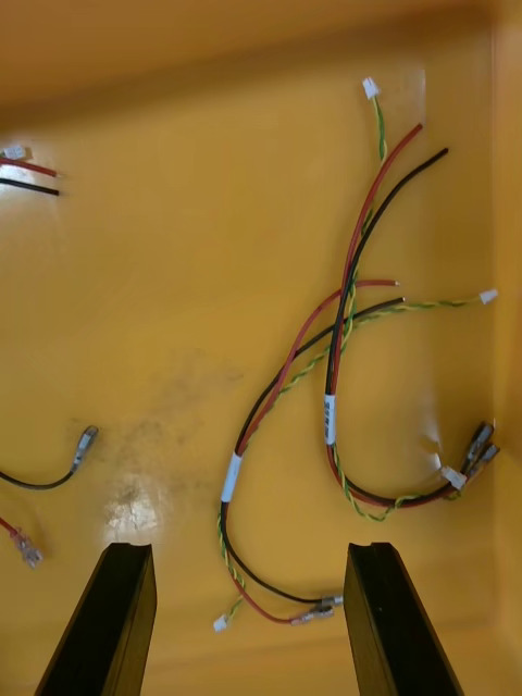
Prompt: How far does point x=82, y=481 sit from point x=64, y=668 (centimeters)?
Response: roughly 12.3 cm

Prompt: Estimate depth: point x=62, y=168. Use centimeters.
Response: roughly 14.6 cm

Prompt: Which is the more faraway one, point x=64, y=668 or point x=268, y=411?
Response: point x=268, y=411

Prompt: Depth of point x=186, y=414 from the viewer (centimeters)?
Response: roughly 17.8 cm

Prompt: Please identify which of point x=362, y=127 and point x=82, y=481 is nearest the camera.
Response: point x=362, y=127

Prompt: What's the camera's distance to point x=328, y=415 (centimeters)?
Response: roughly 17.3 cm

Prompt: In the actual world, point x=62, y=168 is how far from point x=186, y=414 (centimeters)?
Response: roughly 10.2 cm

